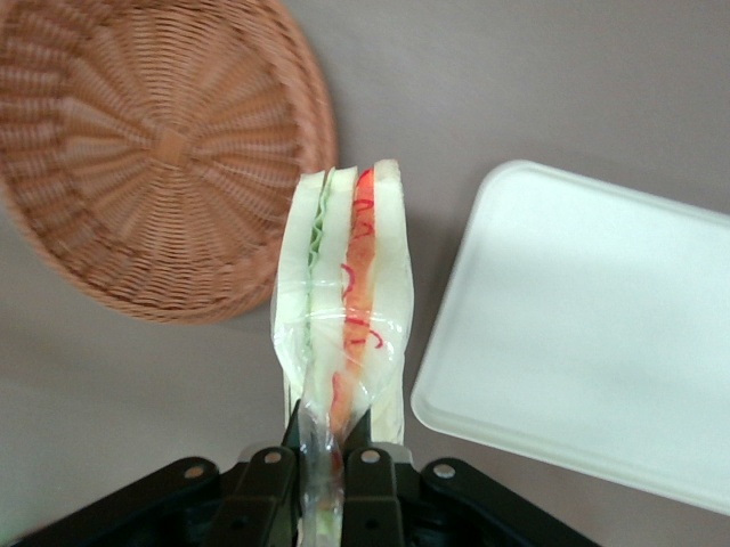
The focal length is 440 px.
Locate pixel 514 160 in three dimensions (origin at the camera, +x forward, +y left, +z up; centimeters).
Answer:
(36.7, -12.2, 10.0)

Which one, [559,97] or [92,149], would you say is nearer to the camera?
[559,97]

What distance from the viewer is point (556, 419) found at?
1.419ft

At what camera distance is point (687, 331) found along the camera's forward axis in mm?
393

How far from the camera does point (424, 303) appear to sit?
0.41 metres

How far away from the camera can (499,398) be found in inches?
17.00

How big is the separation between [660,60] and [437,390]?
332 mm

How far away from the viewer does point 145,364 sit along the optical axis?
0.47 meters

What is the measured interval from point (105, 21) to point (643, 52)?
0.42 metres

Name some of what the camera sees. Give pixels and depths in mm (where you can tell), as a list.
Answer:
- round reddish-brown woven wicker basket (148, 148): 383 mm
- clear-wrapped triangular sandwich wedge (342, 291)
- flat cream-beige rectangular tray (593, 342): 405 mm

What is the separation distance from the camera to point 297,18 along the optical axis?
0.35 m

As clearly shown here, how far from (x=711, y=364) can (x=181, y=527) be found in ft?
1.52

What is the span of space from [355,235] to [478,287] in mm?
250

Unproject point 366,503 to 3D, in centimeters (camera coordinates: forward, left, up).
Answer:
(9.1, 0.0, -4.6)

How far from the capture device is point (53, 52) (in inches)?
14.02

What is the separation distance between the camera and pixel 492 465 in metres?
0.46

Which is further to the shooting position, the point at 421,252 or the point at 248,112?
the point at 421,252

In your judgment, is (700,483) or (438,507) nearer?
(438,507)
